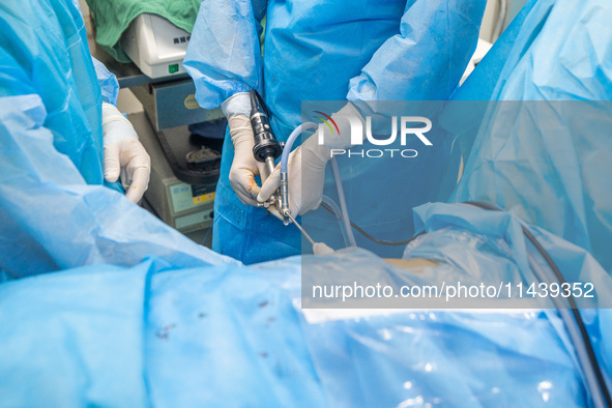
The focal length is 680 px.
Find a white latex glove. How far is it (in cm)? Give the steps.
Pixel: (310, 166)
Opposite edges: (274, 214), (353, 106)
Apparent size = sqrt((353 - 274)^2 + (214 - 106)^2) = 134 px
Actual size ≈ 20.0 cm
Depth = focal length * actual size / apparent size = 680 * 20.0 / 134 = 101.5 cm
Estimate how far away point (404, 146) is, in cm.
103.4
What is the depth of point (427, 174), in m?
1.079
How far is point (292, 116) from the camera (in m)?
1.059
